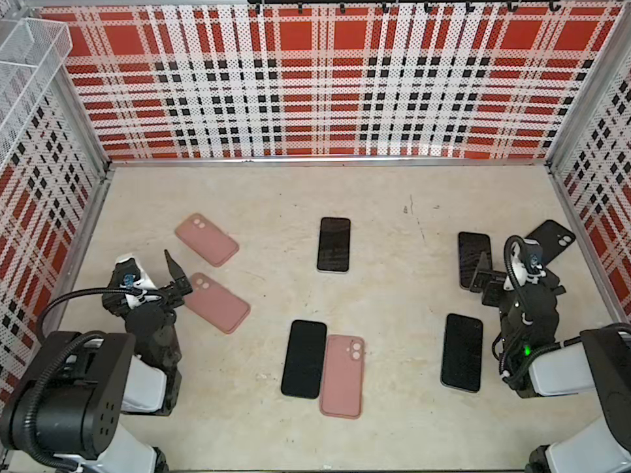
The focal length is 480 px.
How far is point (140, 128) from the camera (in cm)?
119.8
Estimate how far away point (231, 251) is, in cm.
105.7
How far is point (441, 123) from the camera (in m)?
1.217
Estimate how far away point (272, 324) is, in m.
0.949
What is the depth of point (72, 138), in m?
1.155
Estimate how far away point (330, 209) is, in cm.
113.9
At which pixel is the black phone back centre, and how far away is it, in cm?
(334, 238), 107.7 cm
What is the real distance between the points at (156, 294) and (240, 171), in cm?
51.2
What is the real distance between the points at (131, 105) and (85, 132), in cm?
13.2
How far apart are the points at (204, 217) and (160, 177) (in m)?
0.199
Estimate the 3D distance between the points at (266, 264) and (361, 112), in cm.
44.6
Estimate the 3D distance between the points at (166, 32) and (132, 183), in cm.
40.1
